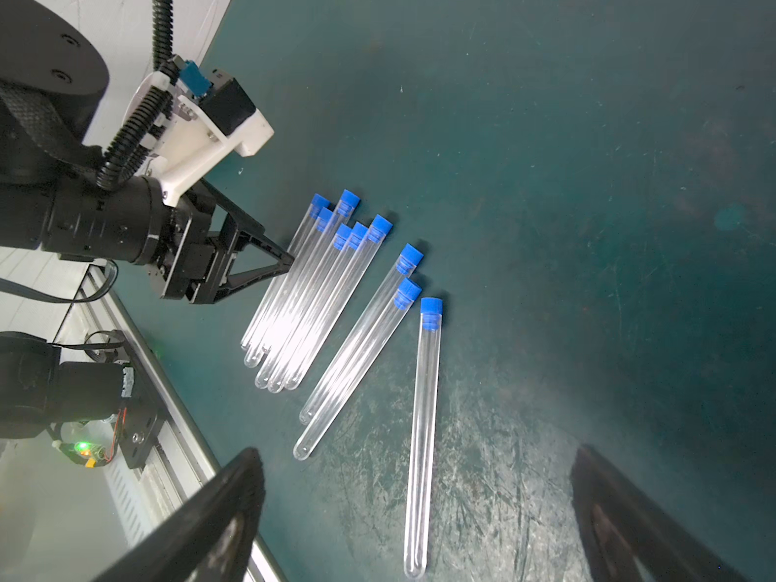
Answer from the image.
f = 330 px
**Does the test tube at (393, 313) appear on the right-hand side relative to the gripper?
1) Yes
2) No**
2

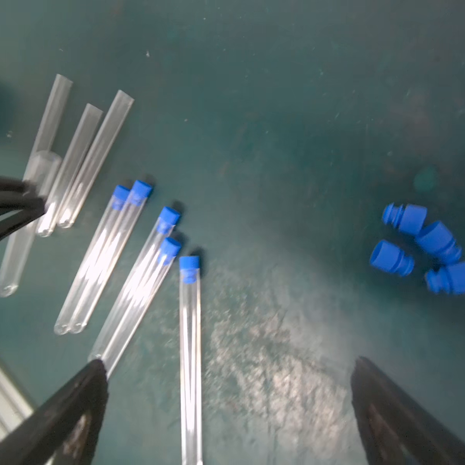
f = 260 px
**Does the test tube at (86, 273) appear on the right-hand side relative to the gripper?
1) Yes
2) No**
2

